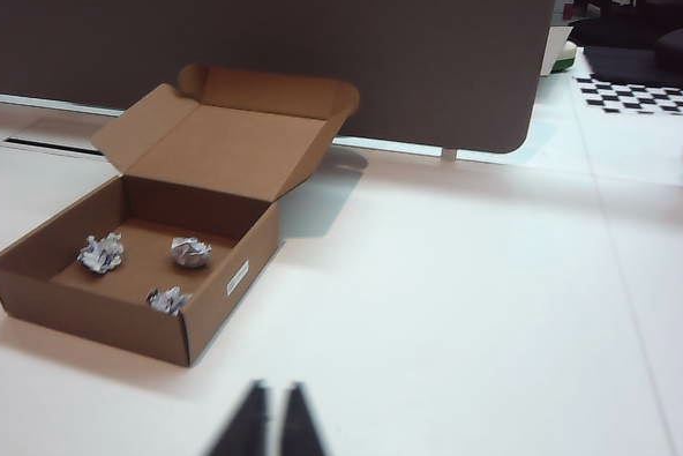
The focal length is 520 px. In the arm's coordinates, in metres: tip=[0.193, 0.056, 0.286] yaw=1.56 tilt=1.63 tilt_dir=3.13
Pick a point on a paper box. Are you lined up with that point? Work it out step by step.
Paper box: at (82, 311)
Going straight down, the gripper lands: below the picture
Error right in the picture ≈ -0.206 m
Error up in the picture ≈ 0.286 m
Picture right, in the arm's axes = (cos(yaw), sin(yaw)) = (cos(1.56), sin(1.56)) = (0.011, 1.000)
Picture up, in the arm's axes = (-sin(yaw), cos(yaw)) = (-1.000, 0.011)
Move = error right × picture right + error up × picture up = -0.206 × (0.011, 1.000) + 0.286 × (-1.000, 0.011) = (-0.288, -0.203) m
Goal = tip + move = (0.193, 0.056) + (-0.288, -0.203) = (-0.095, -0.147) m
Length of the move = √((-0.288)² + (-0.203)²) = 0.352 m
Lined up (within 0.02 m)? 0.352 ≥ 0.02, so no
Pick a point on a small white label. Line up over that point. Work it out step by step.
Small white label: at (237, 278)
Going straight down, the gripper lands: below the picture
Error right in the picture ≈ -0.082 m
Error up in the picture ≈ 0.338 m
Picture right, in the arm's axes = (cos(yaw), sin(yaw)) = (cos(1.56), sin(1.56)) = (0.011, 1.000)
Picture up, in the arm's axes = (-sin(yaw), cos(yaw)) = (-1.000, 0.011)
Move = error right × picture right + error up × picture up = -0.082 × (0.011, 1.000) + 0.338 × (-1.000, 0.011) = (-0.339, -0.078) m
Goal = tip + move = (0.193, 0.056) + (-0.339, -0.078) = (-0.146, -0.022) m
Length of the move = √((-0.339)² + (-0.078)²) = 0.348 m
Already lined up (within 0.02 m)? 0.348 ≥ 0.02, so no
